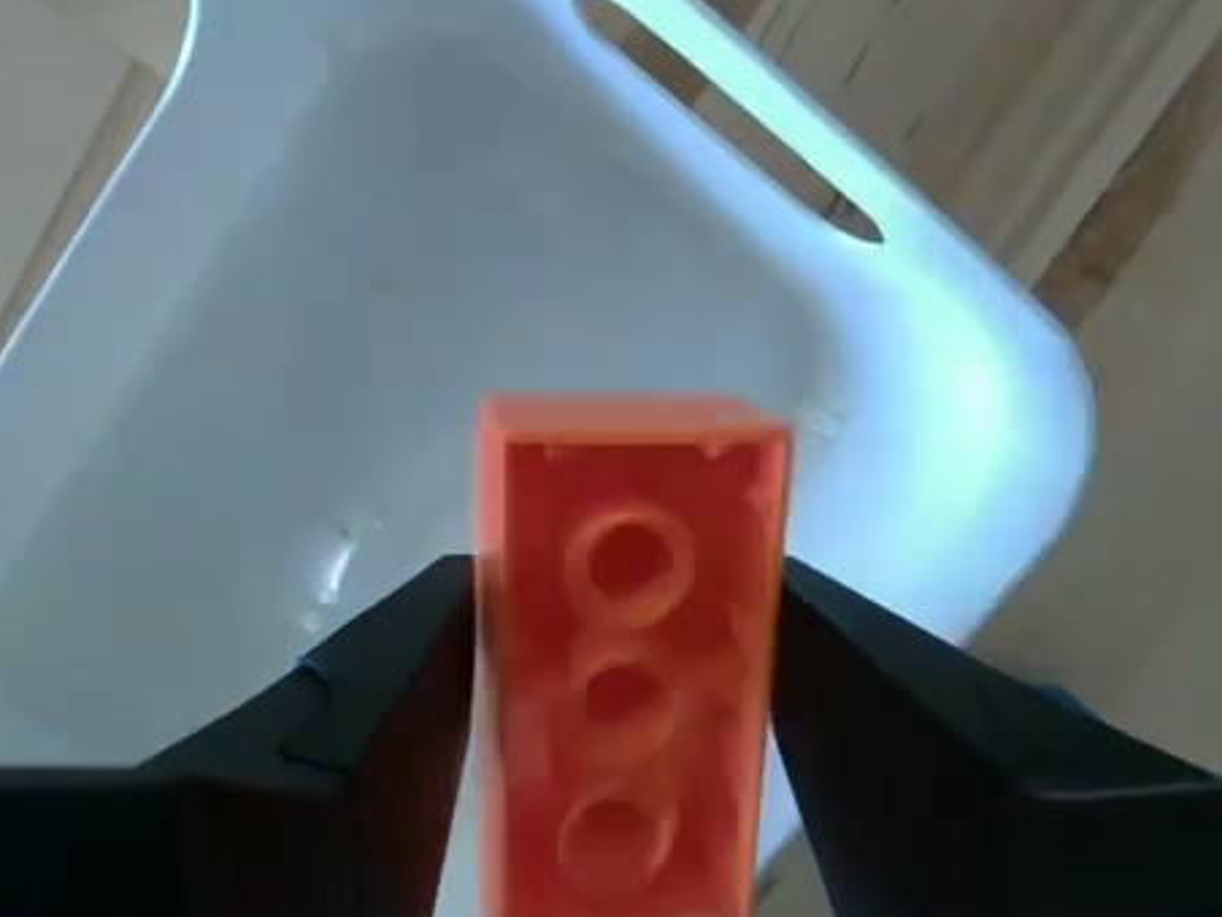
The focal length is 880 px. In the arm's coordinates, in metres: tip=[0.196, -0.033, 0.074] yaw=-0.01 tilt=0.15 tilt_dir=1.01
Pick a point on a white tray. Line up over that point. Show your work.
White tray: pixel (493, 279)
Going straight down, the gripper lands at: (630, 602)
Error right in the image ≈ -0.015 m
Error up in the image ≈ 0.038 m
Image right, in the arm's axes = (cos(yaw), sin(yaw)) = (cos(-0.01), sin(-0.01)) = (1.000, -0.010)
Image up, in the arm's axes = (-sin(yaw), cos(yaw)) = (0.010, 1.000)
Move = error right × image right + error up × image up = -0.015 × (1.000, -0.010) + 0.038 × (0.010, 1.000) = (-0.015, 0.038) m
Goal = tip + move = (0.196, -0.033) + (-0.015, 0.038) = (0.181, 0.005) m
Distance to move = √((-0.015)² + 0.038²) = 0.041 m
Lined up to begin with (within 0.02 m)? 0.041 ≥ 0.02, so no
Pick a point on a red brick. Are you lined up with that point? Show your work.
Red brick: pixel (625, 664)
Going straight down, the gripper lands at: (630, 602)
Error right in the image ≈ -0.004 m
Error up in the image ≈ 0.003 m
Image right, in the arm's axes = (cos(yaw), sin(yaw)) = (cos(-0.01), sin(-0.01)) = (1.000, -0.010)
Image up, in the arm's axes = (-sin(yaw), cos(yaw)) = (0.010, 1.000)
Move = error right × image right + error up × image up = -0.004 × (1.000, -0.010) + 0.003 × (0.010, 1.000) = (-0.004, 0.003) m
Goal = tip + move = (0.196, -0.033) + (-0.004, 0.003) = (0.192, -0.030) m
Distance to move = √((-0.004)² + 0.003²) = 0.005 m
Lined up (within 0.02 m)? 0.005 < 0.02, so yes
